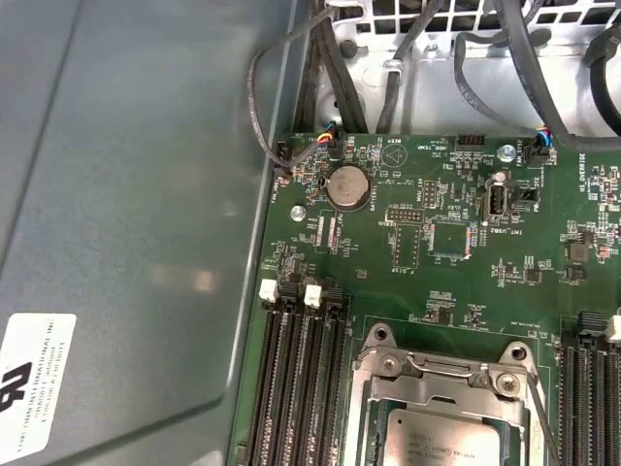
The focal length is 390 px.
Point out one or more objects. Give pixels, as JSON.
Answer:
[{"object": "bent wire lever", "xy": [442, 372]}]

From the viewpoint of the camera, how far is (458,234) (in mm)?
146

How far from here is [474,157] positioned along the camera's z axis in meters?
0.151

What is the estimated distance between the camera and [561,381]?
12.9cm

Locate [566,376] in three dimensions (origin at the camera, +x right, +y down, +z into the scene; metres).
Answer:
(0.086, 0.047, 0.129)

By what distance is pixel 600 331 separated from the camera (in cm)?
12.7

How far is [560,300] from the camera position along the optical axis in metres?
0.135

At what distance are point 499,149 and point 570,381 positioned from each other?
87 mm

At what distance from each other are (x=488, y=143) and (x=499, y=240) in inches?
1.55

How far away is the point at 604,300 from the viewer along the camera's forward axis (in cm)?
13.3

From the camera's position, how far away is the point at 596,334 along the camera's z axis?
128 millimetres

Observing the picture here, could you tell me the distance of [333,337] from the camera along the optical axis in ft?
0.475

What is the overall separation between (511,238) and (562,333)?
37mm

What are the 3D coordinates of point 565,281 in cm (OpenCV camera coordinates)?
(9.1, 1.5, 13.6)

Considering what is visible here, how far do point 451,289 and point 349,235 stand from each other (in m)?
0.044
